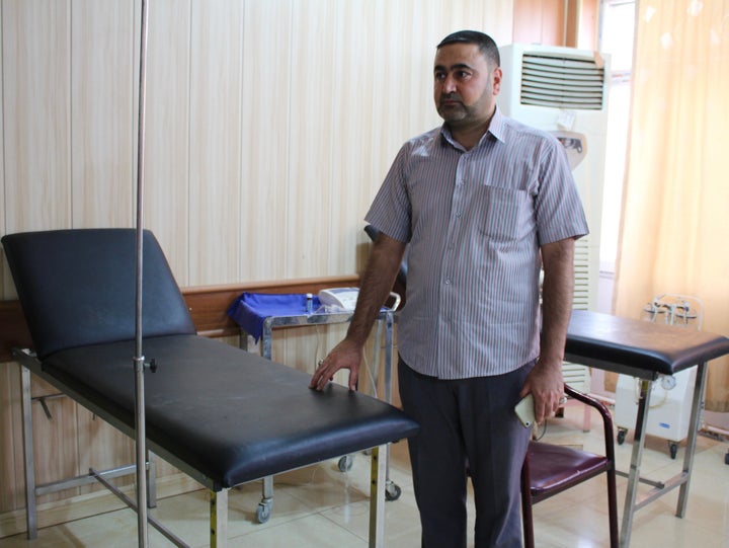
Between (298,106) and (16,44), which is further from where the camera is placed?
(298,106)

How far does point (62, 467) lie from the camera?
2.53 metres

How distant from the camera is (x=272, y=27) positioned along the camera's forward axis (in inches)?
113

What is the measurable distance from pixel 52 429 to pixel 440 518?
1.39m

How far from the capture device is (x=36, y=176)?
2367mm

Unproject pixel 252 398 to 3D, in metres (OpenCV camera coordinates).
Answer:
(-0.25, 0.28, 1.67)

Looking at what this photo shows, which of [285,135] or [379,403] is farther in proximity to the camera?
[285,135]

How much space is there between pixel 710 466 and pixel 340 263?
1.88m

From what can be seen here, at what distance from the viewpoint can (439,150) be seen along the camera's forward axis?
1852mm

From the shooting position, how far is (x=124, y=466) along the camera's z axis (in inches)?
105

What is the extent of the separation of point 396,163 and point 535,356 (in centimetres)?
62

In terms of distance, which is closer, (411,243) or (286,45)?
(411,243)

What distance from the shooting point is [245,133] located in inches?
112

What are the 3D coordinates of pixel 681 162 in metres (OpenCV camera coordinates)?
(1.55, -0.54, 3.61)

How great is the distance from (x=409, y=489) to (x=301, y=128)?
1511mm

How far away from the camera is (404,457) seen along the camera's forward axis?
10.7 ft

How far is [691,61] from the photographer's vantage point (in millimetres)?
3551

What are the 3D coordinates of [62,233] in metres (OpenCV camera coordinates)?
(-0.94, -0.13, 2.29)

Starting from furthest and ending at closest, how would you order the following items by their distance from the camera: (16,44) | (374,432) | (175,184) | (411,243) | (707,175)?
(707,175)
(175,184)
(16,44)
(411,243)
(374,432)

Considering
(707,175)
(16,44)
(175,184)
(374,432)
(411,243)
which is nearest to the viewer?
(374,432)

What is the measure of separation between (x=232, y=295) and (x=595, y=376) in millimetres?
2352

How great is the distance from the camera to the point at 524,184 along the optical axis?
175cm

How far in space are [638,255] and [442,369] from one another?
2.39m
